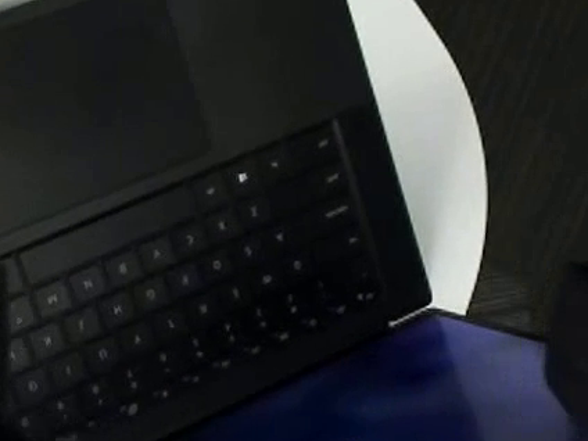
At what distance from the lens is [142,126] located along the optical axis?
497 millimetres

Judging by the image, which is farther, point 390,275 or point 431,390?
point 390,275

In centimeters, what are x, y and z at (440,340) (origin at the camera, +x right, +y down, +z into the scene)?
(7.2, 6.2, 55.3)

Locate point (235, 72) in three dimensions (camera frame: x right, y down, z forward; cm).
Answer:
(-3.0, -7.5, 51.9)

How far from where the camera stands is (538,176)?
1.733 m

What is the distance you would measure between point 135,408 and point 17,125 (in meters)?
0.155

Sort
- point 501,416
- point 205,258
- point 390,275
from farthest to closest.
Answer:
point 390,275 → point 205,258 → point 501,416

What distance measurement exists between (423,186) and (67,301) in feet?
0.724

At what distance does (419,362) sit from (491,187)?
118.8 centimetres

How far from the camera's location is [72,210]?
482 millimetres

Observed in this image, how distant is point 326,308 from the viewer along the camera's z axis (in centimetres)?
56.0

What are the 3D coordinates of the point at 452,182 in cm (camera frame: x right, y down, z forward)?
(8.7, -2.2, 60.9)

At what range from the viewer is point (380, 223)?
57.1 centimetres

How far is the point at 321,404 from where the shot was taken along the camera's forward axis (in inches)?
20.45

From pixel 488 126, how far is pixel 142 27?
1237 millimetres

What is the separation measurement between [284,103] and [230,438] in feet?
0.567

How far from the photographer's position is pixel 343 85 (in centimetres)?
55.1

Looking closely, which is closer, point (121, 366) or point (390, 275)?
point (121, 366)

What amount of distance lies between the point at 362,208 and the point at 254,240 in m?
0.066

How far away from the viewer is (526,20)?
5.498ft

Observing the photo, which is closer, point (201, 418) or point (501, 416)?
point (501, 416)

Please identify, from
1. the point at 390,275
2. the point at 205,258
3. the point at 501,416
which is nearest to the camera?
the point at 501,416

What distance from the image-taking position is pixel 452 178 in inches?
23.95
